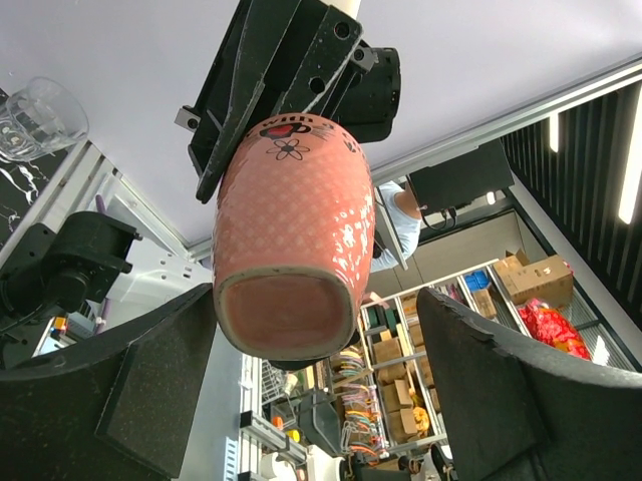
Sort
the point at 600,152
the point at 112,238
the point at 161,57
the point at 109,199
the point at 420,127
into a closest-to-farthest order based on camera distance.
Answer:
the point at 112,238
the point at 161,57
the point at 109,199
the point at 420,127
the point at 600,152

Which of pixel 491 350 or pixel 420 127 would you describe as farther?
pixel 420 127

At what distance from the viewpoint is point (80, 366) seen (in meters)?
0.07

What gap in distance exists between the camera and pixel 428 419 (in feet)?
10.71

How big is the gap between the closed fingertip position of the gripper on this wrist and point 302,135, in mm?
62

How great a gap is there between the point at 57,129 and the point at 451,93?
59.3 cm

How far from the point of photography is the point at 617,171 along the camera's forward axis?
2930 mm

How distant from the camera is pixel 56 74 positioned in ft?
1.88

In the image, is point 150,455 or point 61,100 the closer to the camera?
point 150,455

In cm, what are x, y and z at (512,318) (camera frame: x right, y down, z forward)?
(180.0, 70.3, 368.9)

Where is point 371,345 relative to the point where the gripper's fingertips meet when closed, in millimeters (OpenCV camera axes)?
(491, 986, 3738)

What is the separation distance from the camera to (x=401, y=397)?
3405 millimetres

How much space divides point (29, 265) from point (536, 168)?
15.351 ft

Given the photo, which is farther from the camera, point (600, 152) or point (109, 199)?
point (600, 152)

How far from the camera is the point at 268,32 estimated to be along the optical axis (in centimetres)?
18.5

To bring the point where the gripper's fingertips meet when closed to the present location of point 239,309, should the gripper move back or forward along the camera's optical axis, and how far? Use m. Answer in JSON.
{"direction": "back", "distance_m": 0.028}

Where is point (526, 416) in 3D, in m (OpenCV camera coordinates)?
(0.038, 0.032, 0.072)

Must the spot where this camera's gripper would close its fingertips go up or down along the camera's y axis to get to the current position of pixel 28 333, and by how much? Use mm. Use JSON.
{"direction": "down", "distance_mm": 79}

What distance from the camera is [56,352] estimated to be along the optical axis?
8.1 cm

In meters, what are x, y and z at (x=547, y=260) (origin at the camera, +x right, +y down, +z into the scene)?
(2.205, 0.156, 3.807)

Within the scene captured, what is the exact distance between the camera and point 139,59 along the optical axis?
574 millimetres

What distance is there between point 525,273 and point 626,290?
80.3cm

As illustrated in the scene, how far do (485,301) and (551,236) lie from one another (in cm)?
100.8

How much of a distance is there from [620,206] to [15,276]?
3605mm

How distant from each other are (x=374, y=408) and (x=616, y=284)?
8.037ft

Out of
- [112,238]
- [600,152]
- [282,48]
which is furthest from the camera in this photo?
[600,152]

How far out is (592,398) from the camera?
54 millimetres
